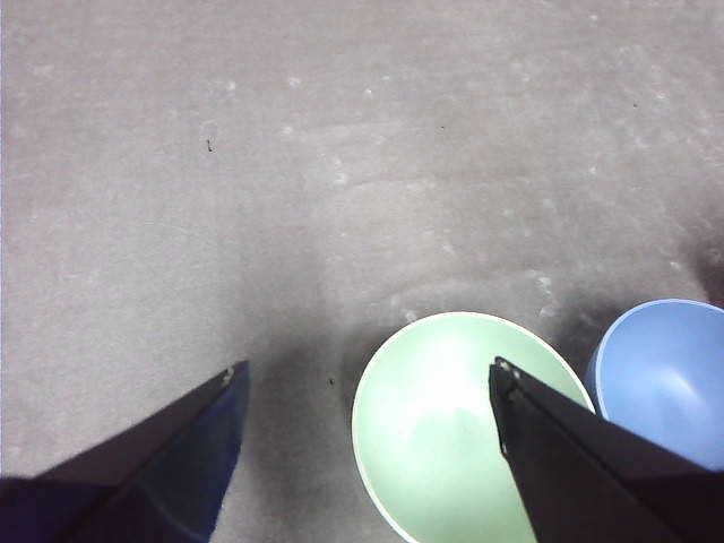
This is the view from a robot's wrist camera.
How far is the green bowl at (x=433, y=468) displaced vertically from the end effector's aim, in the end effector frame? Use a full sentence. For the arm to point straight at the green bowl at (x=433, y=468), its up/down shift in the gripper's own frame is 178 mm down.
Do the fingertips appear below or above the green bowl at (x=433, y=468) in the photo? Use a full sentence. In the photo, the fingertips are above the green bowl at (x=433, y=468).
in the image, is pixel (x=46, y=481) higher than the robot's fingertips No.
